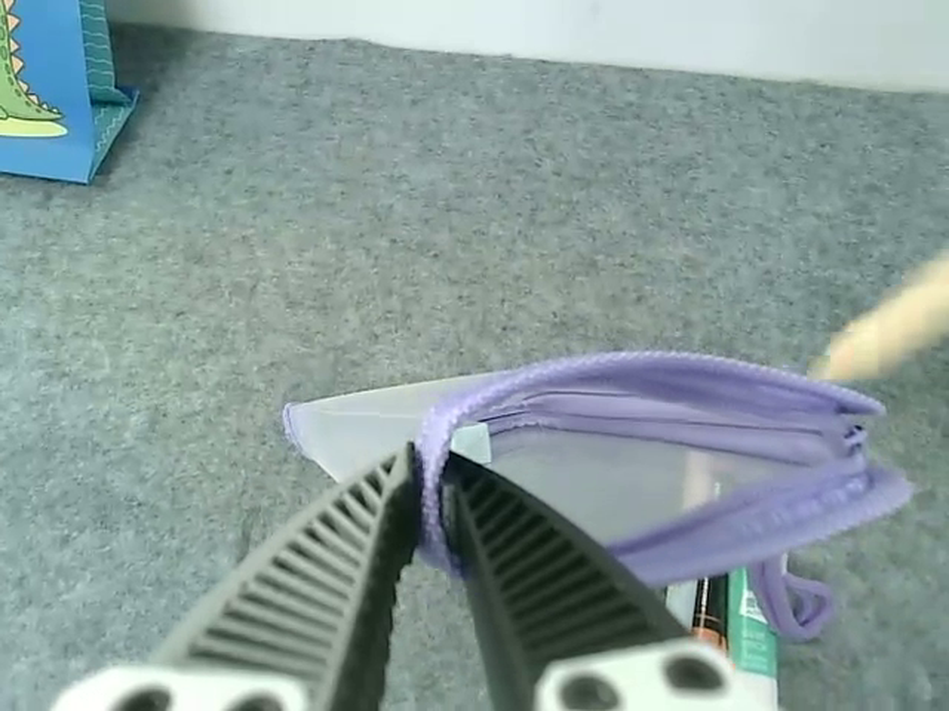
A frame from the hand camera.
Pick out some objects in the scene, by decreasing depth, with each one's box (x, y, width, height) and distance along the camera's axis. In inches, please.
- blue dinosaur box: [0, 0, 138, 184]; 14.5 in
- green and white tube: [727, 569, 51, 142]; 11.1 in

